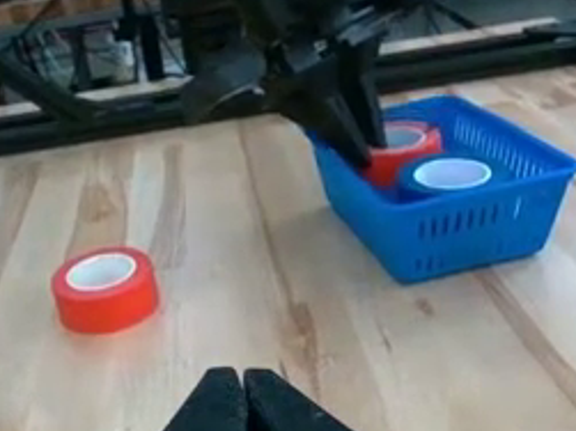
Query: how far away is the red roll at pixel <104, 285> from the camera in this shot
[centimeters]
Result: The depth is 43.7 centimeters.
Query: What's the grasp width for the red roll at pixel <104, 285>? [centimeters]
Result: About 6.0 centimeters.
